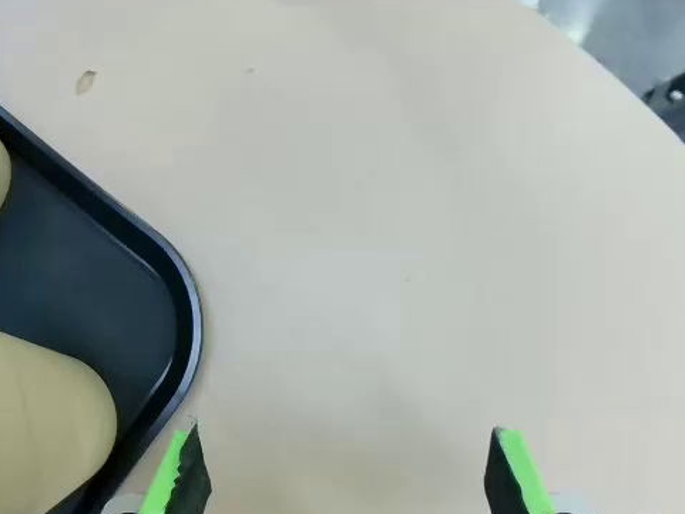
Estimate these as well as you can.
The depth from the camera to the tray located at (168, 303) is 24.0 cm.
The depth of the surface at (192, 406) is 23.3 cm.
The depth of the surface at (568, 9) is 149.1 cm.
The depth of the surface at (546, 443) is 25.2 cm.
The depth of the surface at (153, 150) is 26.0 cm.
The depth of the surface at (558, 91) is 30.6 cm.
